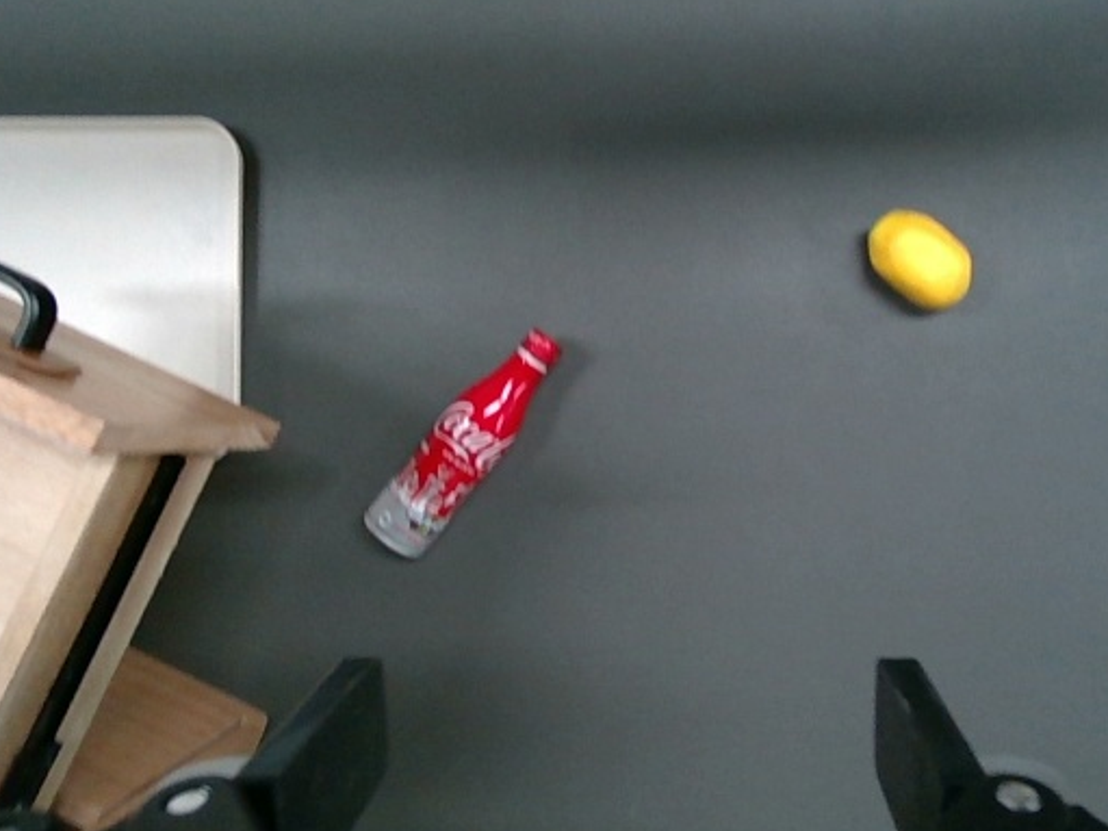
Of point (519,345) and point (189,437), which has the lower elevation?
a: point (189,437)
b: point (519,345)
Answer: b
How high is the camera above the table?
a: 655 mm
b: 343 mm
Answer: a
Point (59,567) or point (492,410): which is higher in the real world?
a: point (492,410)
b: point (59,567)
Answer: b
